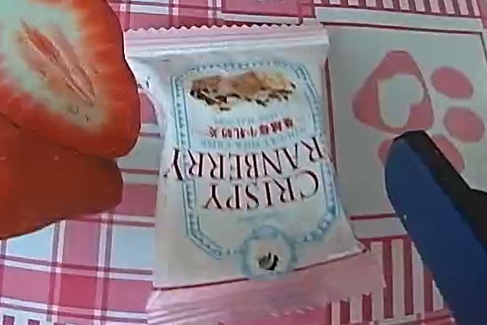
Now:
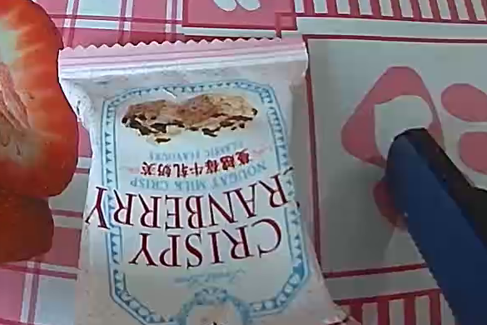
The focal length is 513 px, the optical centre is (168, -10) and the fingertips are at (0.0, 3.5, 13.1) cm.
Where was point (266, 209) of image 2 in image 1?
[306, 163]
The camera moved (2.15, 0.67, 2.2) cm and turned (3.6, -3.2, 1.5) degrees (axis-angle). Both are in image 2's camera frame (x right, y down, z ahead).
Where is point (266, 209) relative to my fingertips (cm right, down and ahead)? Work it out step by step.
In image 1: (306, 163)
Lens distortion: significant, but it mostly cancels in the depth
With the camera's turn undone = (306, 163) rotated by (-3.6, 3.2, -1.5) degrees = (346, 199)
Disparity in x = 346 - 266 = 80 px
Pixels from centre = 346 - 168 = 178 px
Depth = (focal length * move right - pixels from centre * move ahead) / disparity = (513 * 2.15 - 178 * 2.2) / 80 = (1102.95 - 391.6) / 80 = 711.35 / 80 = 8.9 cm
Right of the camera: about 1.8 cm
Down from the camera: about 4.1 cm
From the fingertips = (right, down, depth) - fingertips = (1.8, 4.1, 8.9) - (0.0, 3.5, 13.1) = (1.8, 0.6, -4.2) cm
Between the fingers? maybe
